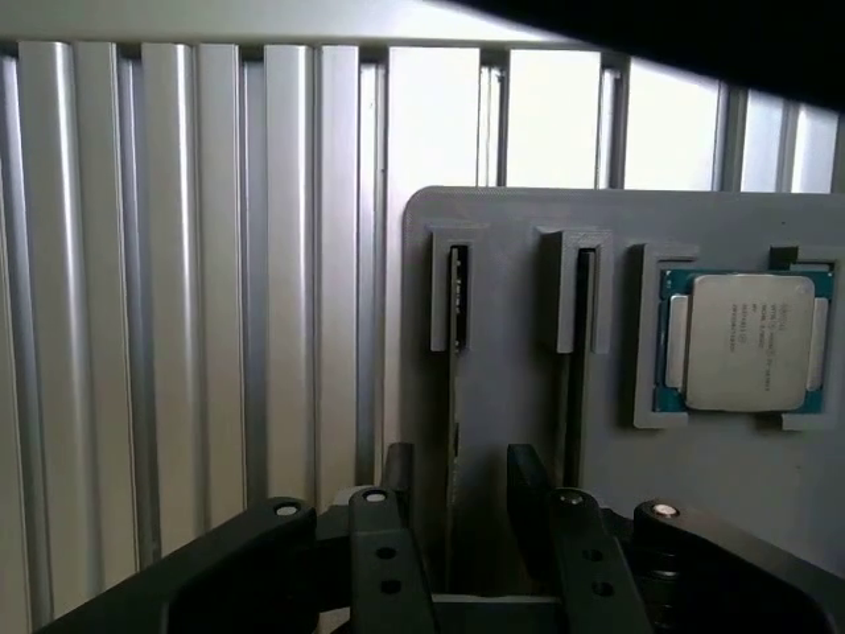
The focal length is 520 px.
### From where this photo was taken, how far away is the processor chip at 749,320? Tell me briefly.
About 6.2 inches.

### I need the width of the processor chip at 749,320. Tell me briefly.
I'd say 1.5 inches.

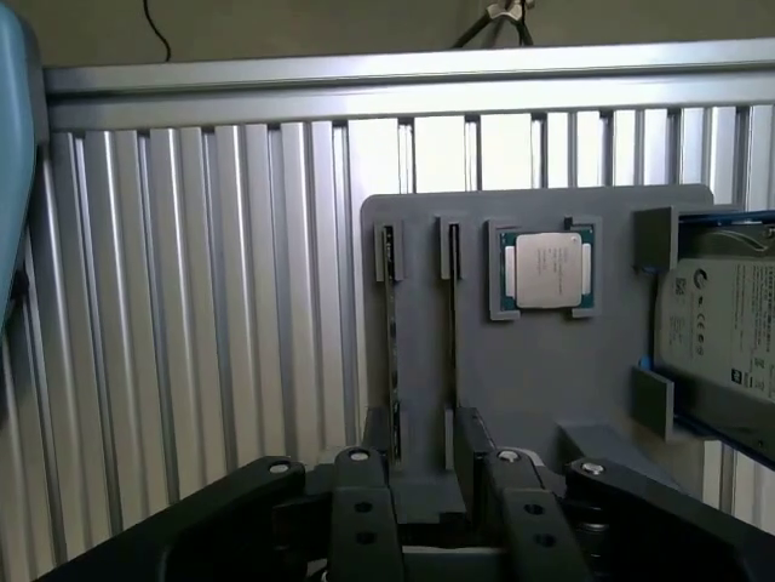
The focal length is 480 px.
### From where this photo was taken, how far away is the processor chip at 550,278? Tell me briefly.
About 10.7 inches.

